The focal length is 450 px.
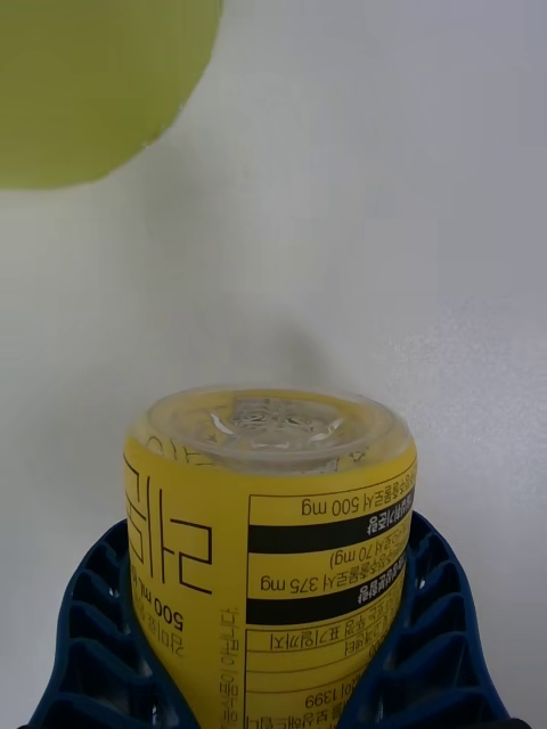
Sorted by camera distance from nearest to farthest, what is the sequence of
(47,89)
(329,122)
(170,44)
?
(47,89)
(170,44)
(329,122)

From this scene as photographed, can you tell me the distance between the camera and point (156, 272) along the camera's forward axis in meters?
0.19

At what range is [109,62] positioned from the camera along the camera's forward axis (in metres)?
0.13

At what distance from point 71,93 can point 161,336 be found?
0.297 ft

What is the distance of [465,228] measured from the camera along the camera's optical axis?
0.557 feet

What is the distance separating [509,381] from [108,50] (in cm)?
17.2

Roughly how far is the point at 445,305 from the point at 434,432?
0.05m

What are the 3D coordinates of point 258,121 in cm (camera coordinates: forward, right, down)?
(18.3, -0.6, -10.1)

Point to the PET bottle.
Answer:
(274, 546)

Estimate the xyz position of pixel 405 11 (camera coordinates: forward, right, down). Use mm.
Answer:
(173, 52, -139)

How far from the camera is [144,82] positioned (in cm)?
15.4

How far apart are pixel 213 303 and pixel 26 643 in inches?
6.98

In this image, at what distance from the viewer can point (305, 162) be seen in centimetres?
18.0

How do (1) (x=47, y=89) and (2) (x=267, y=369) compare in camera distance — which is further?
(2) (x=267, y=369)

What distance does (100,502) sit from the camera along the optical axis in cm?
19.6

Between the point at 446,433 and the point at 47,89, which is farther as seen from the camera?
the point at 446,433

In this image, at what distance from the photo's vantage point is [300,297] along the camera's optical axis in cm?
18.1

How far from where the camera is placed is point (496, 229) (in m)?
0.17
